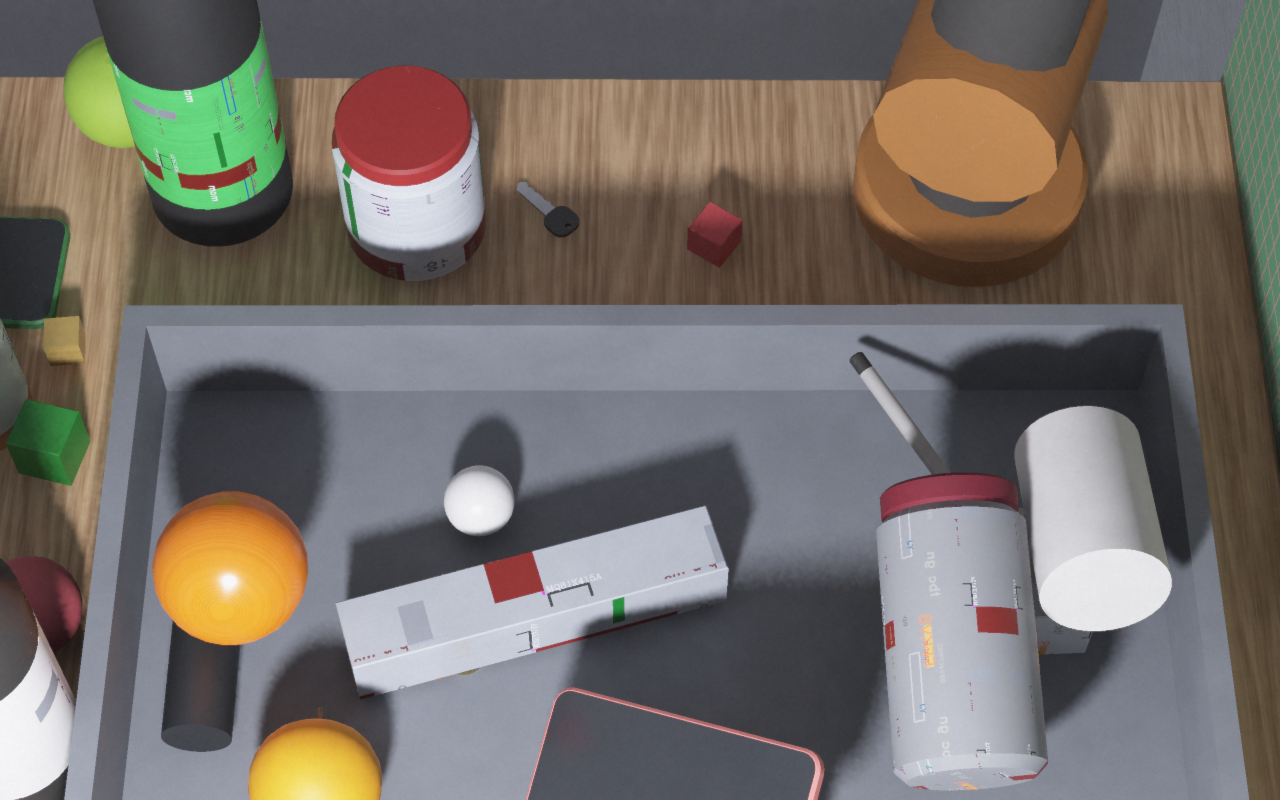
> From this vantage point, how far off is the mug seen at column 1091, row 519? I need it in meters.
1.28 metres
> What distance is the box seen at column 533, row 601 from the camera at? I need it in meters.
1.34 metres
> Using depth, how far is the ball seen at column 479, row 500 from the mug seen at column 1091, row 519? I need it in meters.
0.34 metres
> closer one? the point at column 208, row 778 / the point at column 1230, row 165
The point at column 208, row 778
> How far off is the point at column 275, row 63 from whoever took this picture? I need it in meters.
1.88 metres
> What's the camera depth reading for the pen seen at column 898, row 414? I need it in meters.
1.38 metres
> Estimate the camera's range to the ball seen at column 479, row 500. I need it in meters.
1.38 metres
> please estimate depth for the point at column 962, row 185
I need it in meters.
1.43 metres
